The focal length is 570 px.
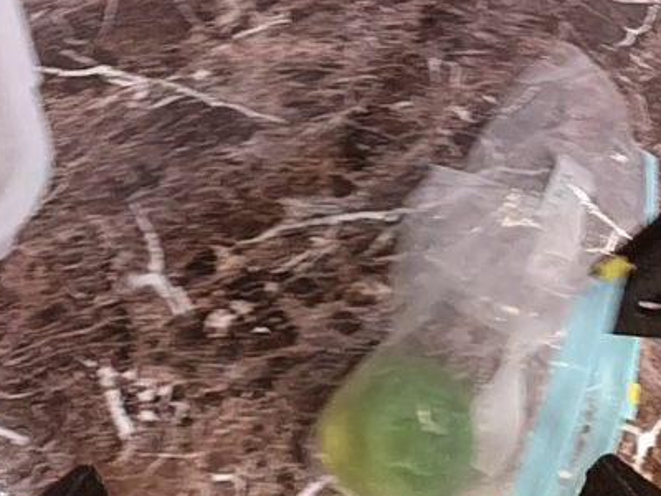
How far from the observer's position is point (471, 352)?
326mm

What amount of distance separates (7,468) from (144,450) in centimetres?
7.4

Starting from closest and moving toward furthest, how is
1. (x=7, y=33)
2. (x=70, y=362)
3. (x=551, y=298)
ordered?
(x=7, y=33), (x=70, y=362), (x=551, y=298)

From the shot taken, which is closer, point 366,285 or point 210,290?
point 210,290

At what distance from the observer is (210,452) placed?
27.3 cm

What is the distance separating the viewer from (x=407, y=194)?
35.4 cm

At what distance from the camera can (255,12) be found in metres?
0.378

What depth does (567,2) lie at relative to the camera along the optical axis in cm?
47.6

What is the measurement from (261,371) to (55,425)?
113mm

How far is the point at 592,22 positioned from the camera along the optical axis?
476mm

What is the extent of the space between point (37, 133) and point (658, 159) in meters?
0.462

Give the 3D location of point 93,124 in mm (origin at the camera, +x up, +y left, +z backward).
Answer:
(73, 145, -319)

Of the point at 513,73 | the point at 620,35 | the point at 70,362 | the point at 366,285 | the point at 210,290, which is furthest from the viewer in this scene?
the point at 620,35

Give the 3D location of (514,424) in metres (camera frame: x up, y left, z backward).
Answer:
(-0.106, -0.109, -0.316)

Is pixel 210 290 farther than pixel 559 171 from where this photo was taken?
No

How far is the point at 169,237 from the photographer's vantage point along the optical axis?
0.307 metres

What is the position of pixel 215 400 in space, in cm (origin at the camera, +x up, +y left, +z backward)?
(-7.9, 5.9, -28.3)

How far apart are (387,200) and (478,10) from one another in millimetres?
210

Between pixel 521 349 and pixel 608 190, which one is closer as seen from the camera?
pixel 521 349

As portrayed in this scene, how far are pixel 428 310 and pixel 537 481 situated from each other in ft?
0.560

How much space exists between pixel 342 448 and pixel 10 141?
0.618ft

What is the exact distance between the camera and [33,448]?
0.250m

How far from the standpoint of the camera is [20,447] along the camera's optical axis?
0.249 meters
